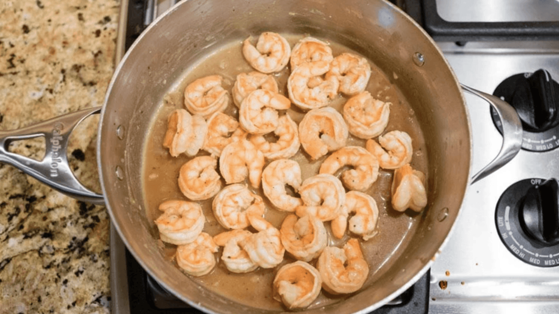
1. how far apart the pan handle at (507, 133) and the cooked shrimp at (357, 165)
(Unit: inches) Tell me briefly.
Around 5.2 inches, point to point.
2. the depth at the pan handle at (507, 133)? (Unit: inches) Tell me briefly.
Its depth is about 22.3 inches.
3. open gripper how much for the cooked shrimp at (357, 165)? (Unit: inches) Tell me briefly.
About 1.8 inches across.
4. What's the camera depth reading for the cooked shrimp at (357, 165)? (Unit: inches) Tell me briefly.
About 25.3 inches from the camera.
